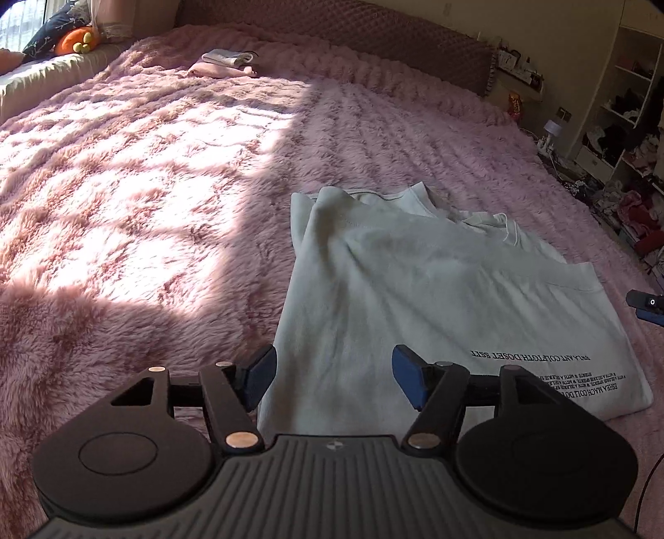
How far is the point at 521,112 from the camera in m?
1.551

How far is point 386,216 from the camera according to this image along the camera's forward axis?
37.5 centimetres

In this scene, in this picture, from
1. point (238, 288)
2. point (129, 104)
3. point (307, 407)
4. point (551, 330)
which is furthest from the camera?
point (129, 104)

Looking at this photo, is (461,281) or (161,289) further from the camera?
(461,281)

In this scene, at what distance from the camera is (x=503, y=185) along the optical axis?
64.0 centimetres

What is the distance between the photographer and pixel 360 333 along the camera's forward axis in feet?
0.798

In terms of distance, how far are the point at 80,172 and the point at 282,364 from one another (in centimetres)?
39.1

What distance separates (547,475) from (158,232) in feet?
1.068

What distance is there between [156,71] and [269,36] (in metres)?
0.886

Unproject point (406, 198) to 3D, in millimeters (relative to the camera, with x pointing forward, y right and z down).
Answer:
(437, 105, -116)

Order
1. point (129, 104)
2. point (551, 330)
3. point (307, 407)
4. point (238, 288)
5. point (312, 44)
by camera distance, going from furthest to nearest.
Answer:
point (312, 44) > point (129, 104) > point (551, 330) > point (238, 288) > point (307, 407)

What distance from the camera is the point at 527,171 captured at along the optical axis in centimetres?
89.2

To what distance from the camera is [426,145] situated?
2.388 ft

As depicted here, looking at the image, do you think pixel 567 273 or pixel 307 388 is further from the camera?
pixel 567 273

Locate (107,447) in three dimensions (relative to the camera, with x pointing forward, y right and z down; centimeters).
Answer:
(4.5, -4.8, 3.6)

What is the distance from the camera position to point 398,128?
811mm

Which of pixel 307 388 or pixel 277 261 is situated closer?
pixel 307 388

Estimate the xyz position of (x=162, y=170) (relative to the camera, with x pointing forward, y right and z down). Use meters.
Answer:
(0.350, -0.228, -0.142)

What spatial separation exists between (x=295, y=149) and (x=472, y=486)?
0.522m

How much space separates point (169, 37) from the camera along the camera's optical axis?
39.54 inches

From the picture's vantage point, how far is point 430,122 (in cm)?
100.7

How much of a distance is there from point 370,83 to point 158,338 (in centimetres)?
151.7

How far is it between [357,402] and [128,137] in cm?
52.6
